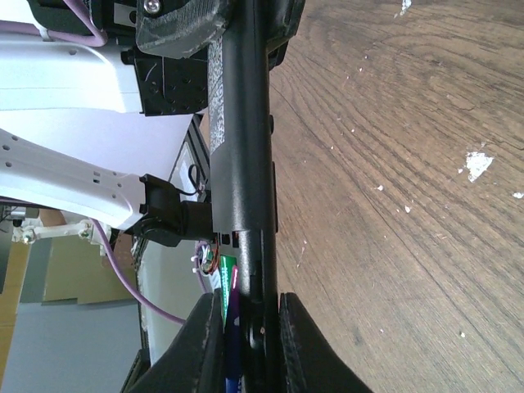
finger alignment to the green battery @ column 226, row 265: Left by 1.2 centimetres, then up by 1.1 centimetres
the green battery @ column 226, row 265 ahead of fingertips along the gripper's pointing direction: 0.8 centimetres
